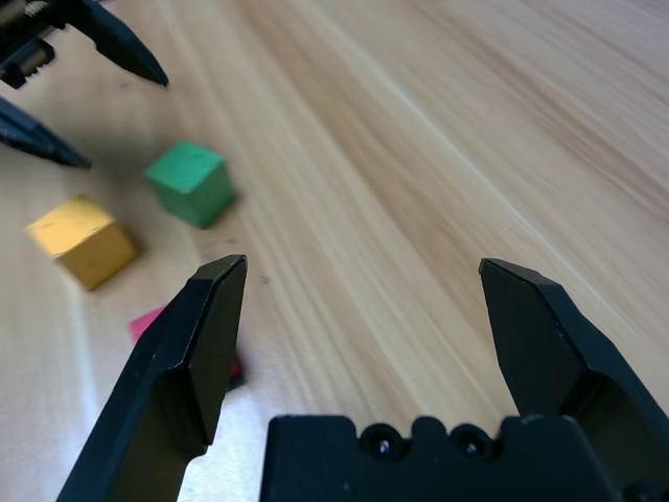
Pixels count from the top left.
- From the camera's point of view, which is nearer: the spot at [257, 370] or the spot at [581, 23]? Reply in plain English.
- Closer: the spot at [257, 370]
